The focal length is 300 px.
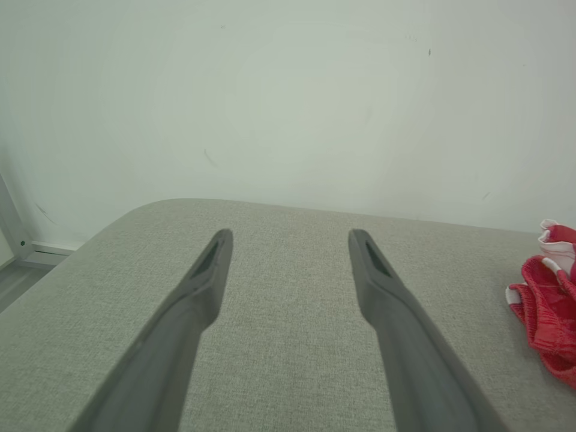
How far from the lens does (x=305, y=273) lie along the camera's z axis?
300 mm

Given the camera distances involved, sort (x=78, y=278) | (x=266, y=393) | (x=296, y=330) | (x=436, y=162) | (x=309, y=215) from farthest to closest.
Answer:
(x=436, y=162), (x=309, y=215), (x=78, y=278), (x=296, y=330), (x=266, y=393)

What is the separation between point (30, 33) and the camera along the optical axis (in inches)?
19.76

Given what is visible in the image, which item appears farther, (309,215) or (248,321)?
(309,215)

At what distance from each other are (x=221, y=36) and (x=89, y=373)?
0.50 m

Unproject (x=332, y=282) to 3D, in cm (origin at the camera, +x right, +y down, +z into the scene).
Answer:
(4.3, 6.5, 28.8)

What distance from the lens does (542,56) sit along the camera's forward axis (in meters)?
0.45

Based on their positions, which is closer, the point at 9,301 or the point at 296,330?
the point at 296,330

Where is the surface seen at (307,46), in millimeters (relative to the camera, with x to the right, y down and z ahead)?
(32, -284, 476)

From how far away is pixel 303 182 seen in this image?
0.59 metres

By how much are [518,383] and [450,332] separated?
0.178ft

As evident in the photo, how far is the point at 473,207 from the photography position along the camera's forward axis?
583 mm

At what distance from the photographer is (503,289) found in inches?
11.58

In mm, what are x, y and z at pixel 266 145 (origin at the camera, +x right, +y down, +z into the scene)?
(-42, -137, 561)

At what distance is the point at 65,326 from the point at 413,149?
55.9 centimetres

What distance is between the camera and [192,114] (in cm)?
54.7

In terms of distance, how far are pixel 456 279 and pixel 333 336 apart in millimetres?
157

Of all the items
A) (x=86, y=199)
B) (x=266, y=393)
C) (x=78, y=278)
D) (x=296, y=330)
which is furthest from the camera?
(x=86, y=199)

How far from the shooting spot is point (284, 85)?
508 millimetres

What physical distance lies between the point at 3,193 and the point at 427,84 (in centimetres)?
89.3

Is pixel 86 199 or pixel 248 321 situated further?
pixel 86 199

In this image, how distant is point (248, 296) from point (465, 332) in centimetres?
18.8

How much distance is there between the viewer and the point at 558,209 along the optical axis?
0.57m
